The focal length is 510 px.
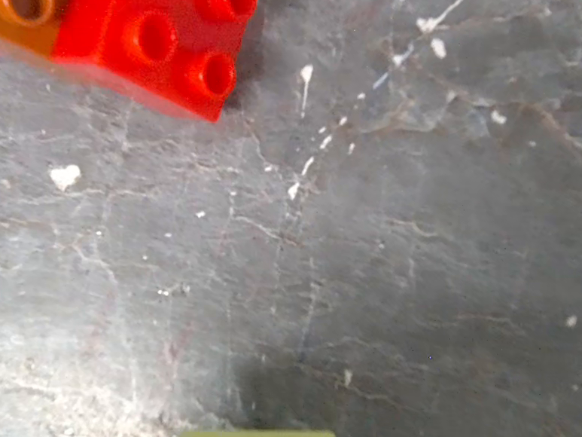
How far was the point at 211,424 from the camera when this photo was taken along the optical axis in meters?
0.124

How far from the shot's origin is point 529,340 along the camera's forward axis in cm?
12.4

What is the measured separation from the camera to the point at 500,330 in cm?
12.4

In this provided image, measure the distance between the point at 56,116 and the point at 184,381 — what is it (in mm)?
69

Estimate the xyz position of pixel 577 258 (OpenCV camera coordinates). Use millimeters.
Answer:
(68, 9, 124)

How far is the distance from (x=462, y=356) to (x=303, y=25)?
0.275 ft

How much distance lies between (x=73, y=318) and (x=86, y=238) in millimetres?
19

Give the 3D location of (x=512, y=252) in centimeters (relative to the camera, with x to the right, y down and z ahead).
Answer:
(5.2, 0.8, 12.4)

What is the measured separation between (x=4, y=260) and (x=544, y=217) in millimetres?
133

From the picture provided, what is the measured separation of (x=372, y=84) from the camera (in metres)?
0.124

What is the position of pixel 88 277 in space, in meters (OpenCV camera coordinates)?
(-0.051, 0.014, 0.124)

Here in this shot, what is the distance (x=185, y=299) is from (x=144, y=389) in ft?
0.076

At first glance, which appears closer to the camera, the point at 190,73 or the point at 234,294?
the point at 190,73

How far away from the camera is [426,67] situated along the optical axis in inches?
4.90

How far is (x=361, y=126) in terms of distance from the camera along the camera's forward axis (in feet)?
0.408

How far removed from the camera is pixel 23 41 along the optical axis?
97mm

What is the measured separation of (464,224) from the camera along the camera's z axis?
124mm

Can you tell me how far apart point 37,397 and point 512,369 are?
0.381 ft

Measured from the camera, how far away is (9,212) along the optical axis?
0.124 m
